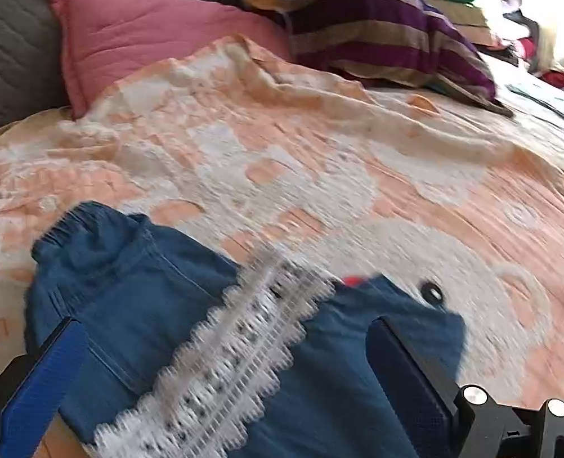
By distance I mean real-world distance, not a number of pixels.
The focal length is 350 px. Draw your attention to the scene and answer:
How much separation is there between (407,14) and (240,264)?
665mm

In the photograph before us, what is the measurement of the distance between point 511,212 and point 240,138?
1.327ft

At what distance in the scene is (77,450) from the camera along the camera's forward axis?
0.529 ft

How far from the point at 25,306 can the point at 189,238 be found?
0.158m

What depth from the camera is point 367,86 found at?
0.667m

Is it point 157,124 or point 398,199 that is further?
point 157,124

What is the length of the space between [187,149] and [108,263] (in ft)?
0.814

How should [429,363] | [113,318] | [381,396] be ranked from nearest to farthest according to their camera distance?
[429,363] < [381,396] < [113,318]

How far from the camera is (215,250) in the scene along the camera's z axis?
322mm

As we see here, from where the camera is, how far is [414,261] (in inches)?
12.99

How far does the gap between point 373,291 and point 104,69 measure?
54.1cm

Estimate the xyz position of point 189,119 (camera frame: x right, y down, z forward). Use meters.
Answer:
(-0.146, -0.180, 0.528)

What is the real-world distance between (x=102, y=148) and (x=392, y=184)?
40.4 centimetres

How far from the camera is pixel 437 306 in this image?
0.289 m

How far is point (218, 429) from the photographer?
6.99 inches

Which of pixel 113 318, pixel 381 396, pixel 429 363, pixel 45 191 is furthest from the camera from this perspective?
pixel 45 191

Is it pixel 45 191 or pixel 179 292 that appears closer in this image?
pixel 179 292

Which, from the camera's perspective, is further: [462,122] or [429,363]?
[462,122]

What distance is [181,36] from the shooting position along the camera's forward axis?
56.0 cm

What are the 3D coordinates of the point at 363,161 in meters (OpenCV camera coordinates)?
(0.115, -0.093, 0.467)

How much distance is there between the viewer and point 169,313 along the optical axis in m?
0.247

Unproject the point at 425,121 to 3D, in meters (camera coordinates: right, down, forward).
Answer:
(0.243, -0.173, 0.522)

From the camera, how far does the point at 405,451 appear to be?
170 mm
